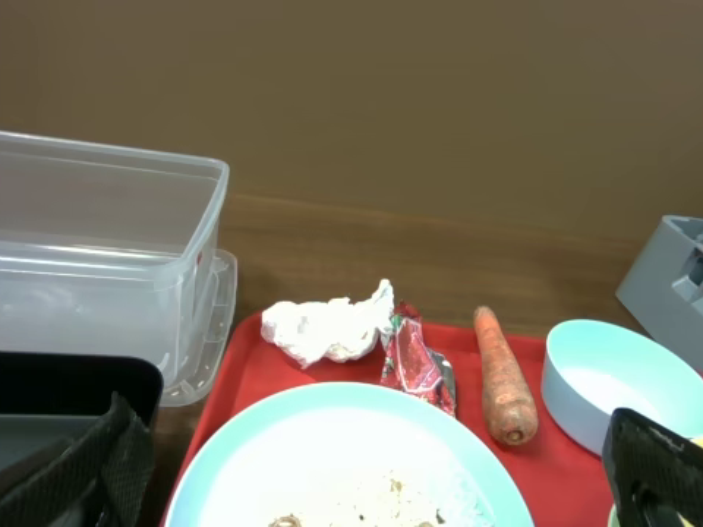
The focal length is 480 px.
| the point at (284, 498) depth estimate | 25.5 cm |
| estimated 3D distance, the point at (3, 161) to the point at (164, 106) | 20.6 cm |
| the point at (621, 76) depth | 56.6 cm |
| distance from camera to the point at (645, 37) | 54.4 cm |
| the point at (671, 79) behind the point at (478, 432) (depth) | 24.4 cm |
